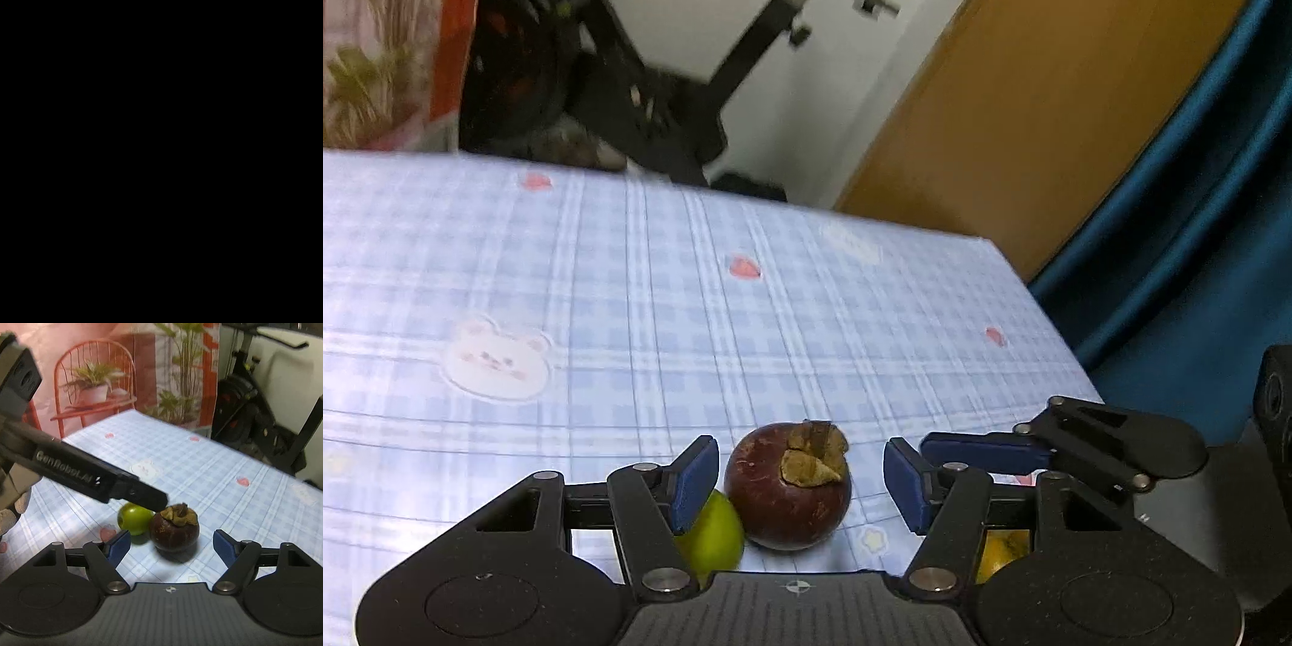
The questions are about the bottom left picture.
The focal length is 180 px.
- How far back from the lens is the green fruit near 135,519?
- It's 20.1 centimetres away.
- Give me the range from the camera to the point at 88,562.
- Roughly 7.1 centimetres.
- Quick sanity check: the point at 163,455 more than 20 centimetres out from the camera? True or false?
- True.
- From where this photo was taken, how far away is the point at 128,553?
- Approximately 20.6 centimetres.
